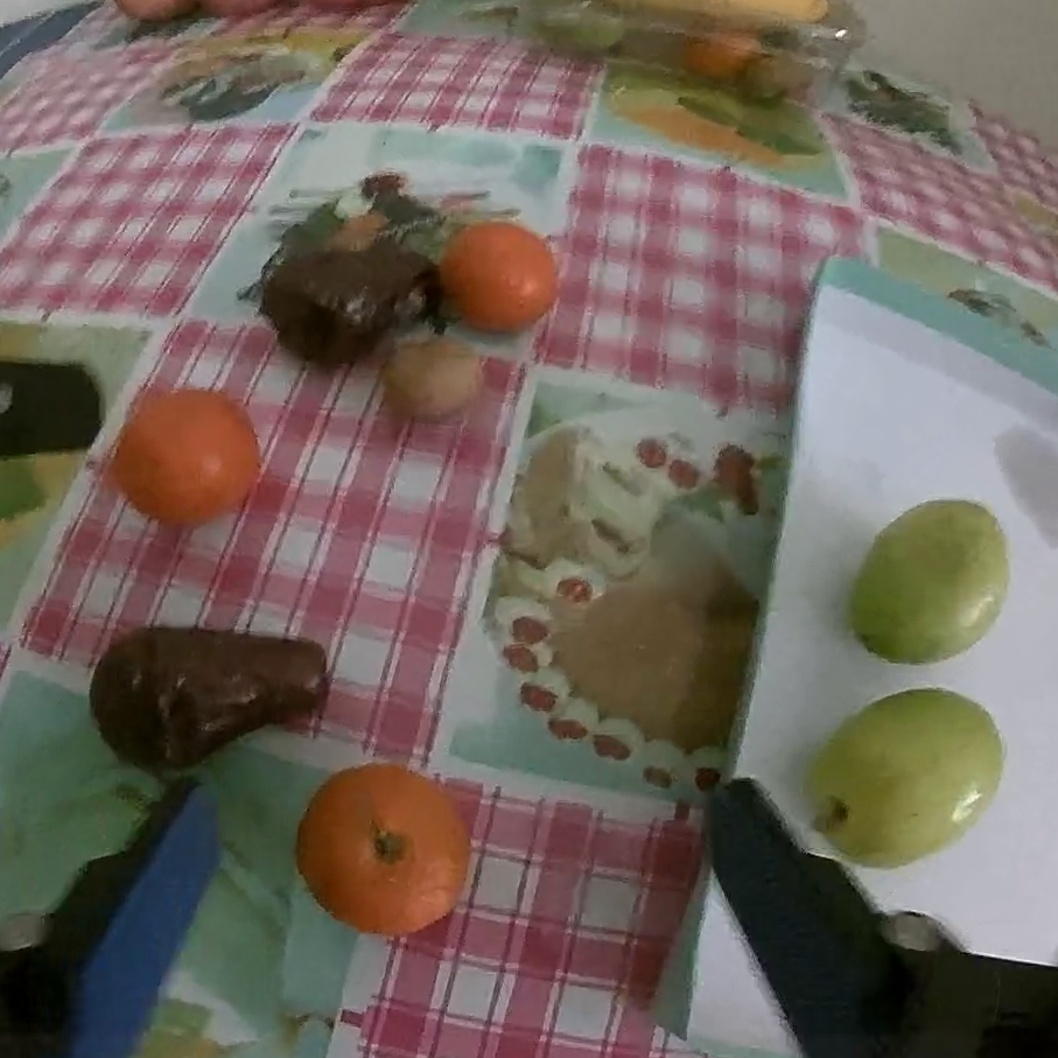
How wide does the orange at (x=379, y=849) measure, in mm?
roughly 35 millimeters
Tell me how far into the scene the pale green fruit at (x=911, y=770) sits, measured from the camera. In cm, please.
roughly 12.4 centimeters
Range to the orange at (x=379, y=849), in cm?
roughly 13.2 centimeters
